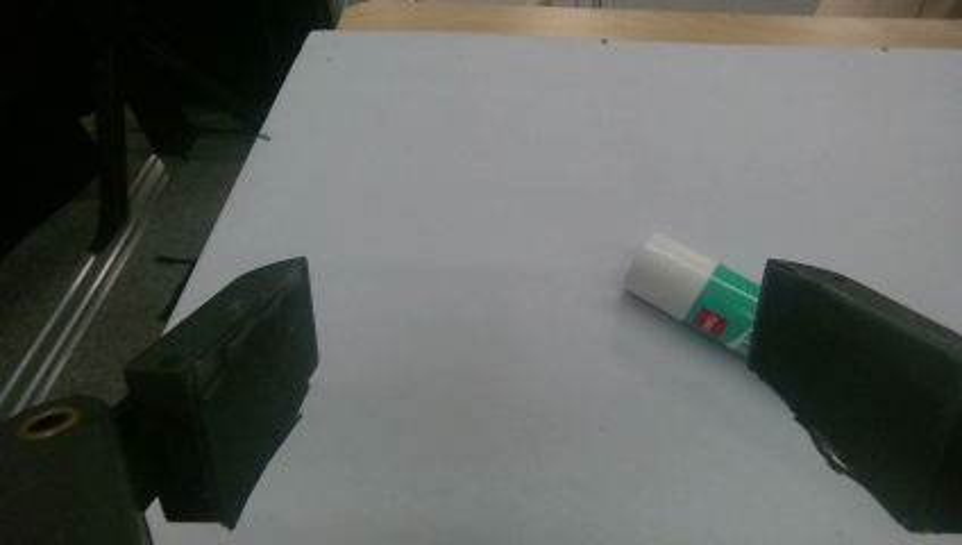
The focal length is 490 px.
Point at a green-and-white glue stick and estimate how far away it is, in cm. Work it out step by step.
Pixel: (677, 278)
Edges: (682, 322), (716, 262)
Size in the image = √((716 − 682)² + (322 − 262)²) = 69 px
Actual size ≈ 2.4 cm
Depth = focal length × actual size ÷ size in the image = 490 × 2.4 ÷ 69 = 17.0 cm
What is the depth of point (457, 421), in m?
0.17
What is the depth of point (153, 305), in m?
0.99
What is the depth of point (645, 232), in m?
0.22
